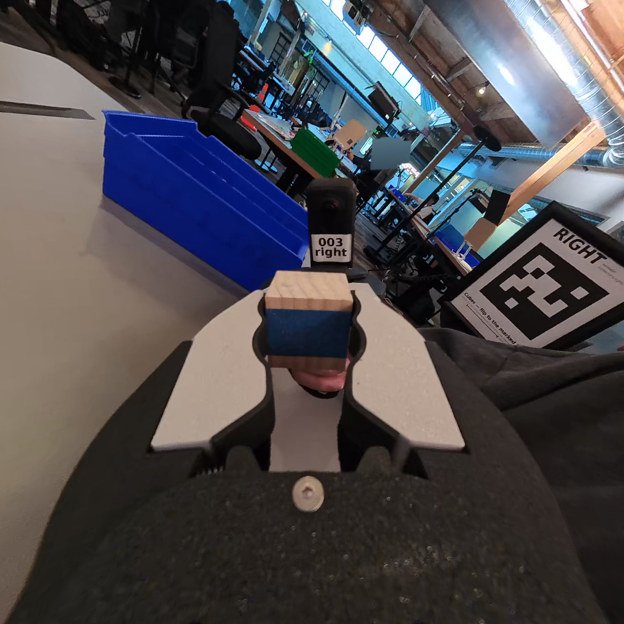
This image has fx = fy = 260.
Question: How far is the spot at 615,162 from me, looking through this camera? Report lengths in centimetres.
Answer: That's 306.6cm.

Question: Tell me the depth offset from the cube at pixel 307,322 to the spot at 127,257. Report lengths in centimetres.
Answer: By about 19.1cm.

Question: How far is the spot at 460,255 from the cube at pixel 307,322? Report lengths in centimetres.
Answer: Around 283.1cm, point to point.

